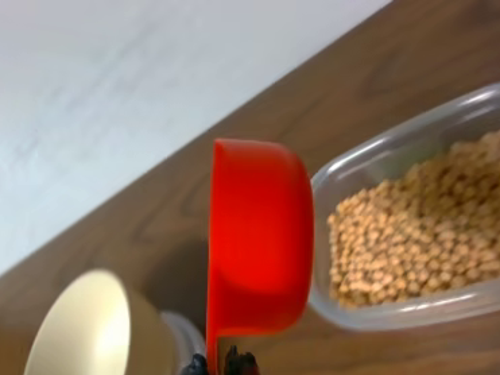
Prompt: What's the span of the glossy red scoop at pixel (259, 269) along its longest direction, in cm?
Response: 4.4 centimeters.

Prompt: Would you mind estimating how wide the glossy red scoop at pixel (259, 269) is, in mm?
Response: 22 millimeters.

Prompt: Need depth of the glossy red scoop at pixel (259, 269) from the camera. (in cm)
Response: 9.1 centimeters.

